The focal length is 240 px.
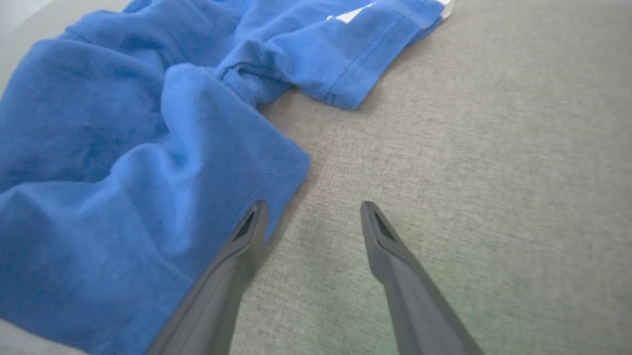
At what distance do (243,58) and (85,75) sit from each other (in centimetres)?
8.7

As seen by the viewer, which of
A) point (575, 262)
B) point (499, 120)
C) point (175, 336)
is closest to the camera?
point (175, 336)

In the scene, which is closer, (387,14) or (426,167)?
(426,167)

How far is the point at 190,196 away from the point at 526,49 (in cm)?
23.7

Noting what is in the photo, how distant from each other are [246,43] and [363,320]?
0.155 m

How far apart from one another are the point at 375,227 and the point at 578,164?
0.417 feet

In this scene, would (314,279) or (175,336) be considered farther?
(314,279)

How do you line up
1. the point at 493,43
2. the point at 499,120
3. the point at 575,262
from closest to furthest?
the point at 575,262
the point at 499,120
the point at 493,43

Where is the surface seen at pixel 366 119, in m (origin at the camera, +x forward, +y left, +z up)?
(0.155, -0.033, 0.037)

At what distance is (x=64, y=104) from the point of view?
12.2 cm

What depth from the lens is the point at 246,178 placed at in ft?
0.377

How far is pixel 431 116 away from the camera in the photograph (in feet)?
0.490

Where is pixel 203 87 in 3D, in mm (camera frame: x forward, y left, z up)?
(101, 46, 37)

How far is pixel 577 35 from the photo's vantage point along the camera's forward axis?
17.3 cm

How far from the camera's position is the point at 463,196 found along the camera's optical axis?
125 mm

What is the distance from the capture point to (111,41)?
0.143 meters

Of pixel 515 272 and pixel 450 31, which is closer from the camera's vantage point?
pixel 515 272

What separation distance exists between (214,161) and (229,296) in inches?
2.23

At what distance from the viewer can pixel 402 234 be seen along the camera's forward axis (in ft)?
0.401

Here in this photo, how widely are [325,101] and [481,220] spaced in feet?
0.369

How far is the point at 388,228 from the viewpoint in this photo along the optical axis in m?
0.090

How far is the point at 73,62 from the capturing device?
0.124 meters

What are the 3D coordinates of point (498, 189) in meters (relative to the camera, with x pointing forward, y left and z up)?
(0.124, -0.096, -0.007)
